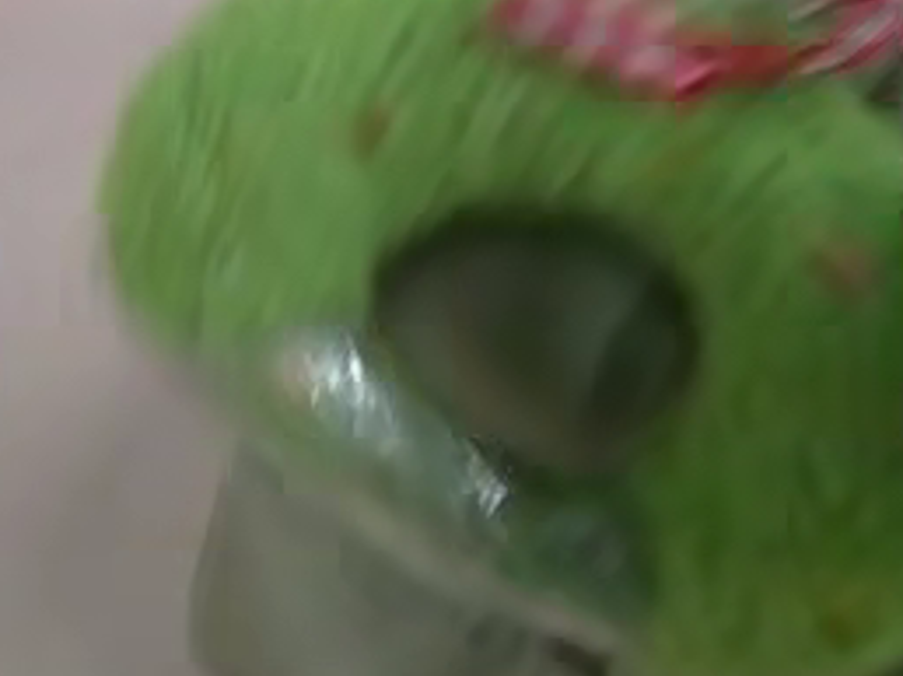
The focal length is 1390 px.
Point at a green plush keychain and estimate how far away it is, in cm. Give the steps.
Pixel: (600, 341)
Edges: (366, 531), (827, 70)
Apparent size = √((827 - 366)² + (531 - 70)²) = 652 px
Actual size ≈ 5.7 cm
Depth = focal length × actual size / apparent size = 1390 × 5.7 / 652 = 12.2 cm
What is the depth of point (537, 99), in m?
0.115
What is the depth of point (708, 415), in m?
0.109
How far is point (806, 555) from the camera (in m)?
0.108
